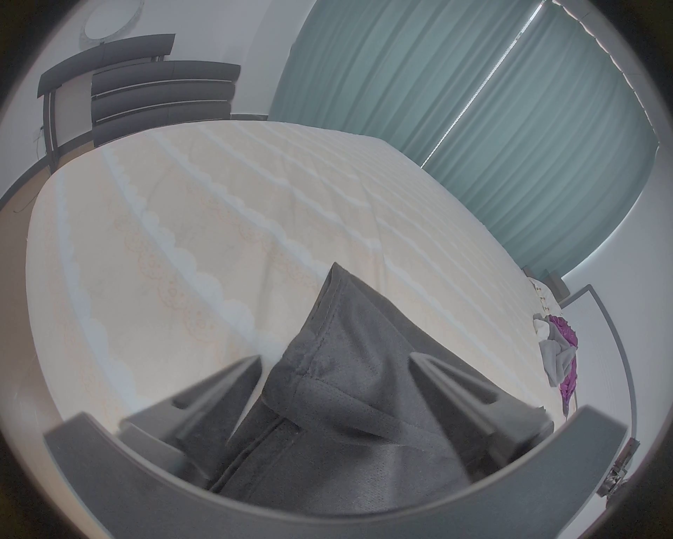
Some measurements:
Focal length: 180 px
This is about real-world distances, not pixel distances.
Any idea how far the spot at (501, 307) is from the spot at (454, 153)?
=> ~137.1 cm
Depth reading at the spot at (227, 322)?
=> ~10.0 cm
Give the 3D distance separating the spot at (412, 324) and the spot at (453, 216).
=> ~57.4 cm
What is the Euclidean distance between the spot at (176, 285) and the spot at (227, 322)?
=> ~4.4 cm
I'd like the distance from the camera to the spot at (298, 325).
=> ~12.1 cm
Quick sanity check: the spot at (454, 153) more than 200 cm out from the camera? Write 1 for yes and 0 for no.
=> 0
